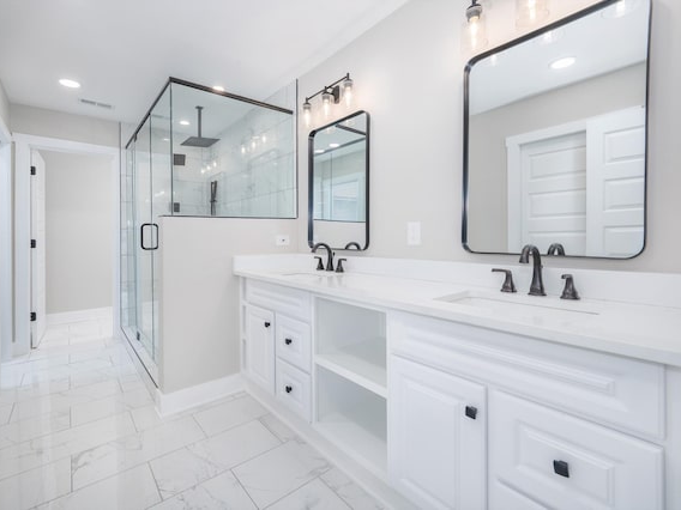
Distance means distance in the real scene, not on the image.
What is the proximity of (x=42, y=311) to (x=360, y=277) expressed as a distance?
12.9 ft

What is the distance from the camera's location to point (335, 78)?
2.41 m

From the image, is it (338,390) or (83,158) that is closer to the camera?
(338,390)

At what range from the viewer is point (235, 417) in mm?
2114

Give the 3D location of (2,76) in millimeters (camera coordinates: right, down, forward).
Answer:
(-2660, -1411, 2697)

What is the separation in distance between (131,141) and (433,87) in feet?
10.5

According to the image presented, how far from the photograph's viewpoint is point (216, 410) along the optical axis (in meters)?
2.20

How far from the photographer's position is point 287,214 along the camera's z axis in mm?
2767

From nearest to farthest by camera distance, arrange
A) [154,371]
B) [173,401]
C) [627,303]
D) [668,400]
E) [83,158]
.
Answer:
[668,400]
[627,303]
[173,401]
[154,371]
[83,158]

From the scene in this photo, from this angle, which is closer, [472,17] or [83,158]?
[472,17]

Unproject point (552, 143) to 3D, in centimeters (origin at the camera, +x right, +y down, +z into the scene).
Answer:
(82, -44, 136)

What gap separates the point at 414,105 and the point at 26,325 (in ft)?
12.9

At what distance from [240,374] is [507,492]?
1920 mm

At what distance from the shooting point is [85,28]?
210 centimetres

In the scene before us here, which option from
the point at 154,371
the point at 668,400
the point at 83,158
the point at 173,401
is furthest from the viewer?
the point at 83,158

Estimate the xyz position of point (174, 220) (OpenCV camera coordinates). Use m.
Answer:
(-1.05, -0.22, 2.17)

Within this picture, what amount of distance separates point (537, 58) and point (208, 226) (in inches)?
78.7

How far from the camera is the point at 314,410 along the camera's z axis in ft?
5.70

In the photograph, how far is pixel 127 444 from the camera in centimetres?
183

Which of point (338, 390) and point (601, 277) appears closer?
point (601, 277)

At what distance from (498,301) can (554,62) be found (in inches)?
37.8

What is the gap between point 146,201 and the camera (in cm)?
287

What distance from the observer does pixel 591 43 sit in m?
1.27
